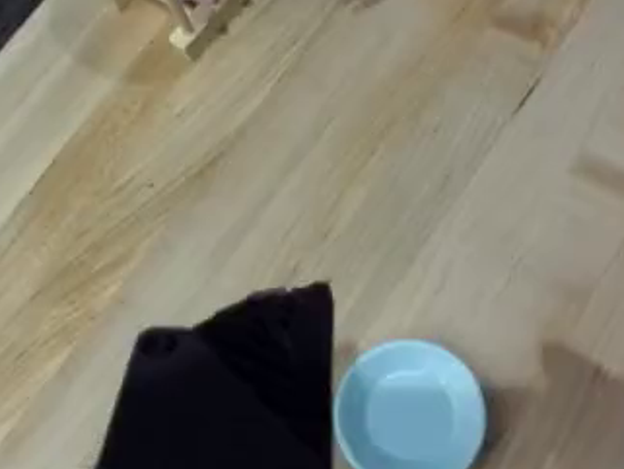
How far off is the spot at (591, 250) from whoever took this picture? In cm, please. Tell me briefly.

The depth of the spot at (591, 250) is 39.0 cm.

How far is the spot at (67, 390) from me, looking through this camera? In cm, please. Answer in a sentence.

The z-distance from the camera to the spot at (67, 390) is 40.8 cm.

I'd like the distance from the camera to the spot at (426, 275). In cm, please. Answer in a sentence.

Measured from the camera, the spot at (426, 275) is 39.9 cm away.

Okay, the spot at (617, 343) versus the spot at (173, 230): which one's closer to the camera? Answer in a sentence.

When the spot at (617, 343) and the spot at (173, 230) are compared by distance to the camera, the closer is the spot at (617, 343).

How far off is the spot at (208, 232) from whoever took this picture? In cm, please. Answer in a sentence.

Looking through the camera, the spot at (208, 232) is about 42.7 cm away.

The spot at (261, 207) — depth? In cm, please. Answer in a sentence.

The estimated depth of the spot at (261, 207) from the camera is 42.7 cm.

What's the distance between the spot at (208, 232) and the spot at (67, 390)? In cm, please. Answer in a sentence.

The 3D distance between the spot at (208, 232) and the spot at (67, 390) comes to 12.1 cm.

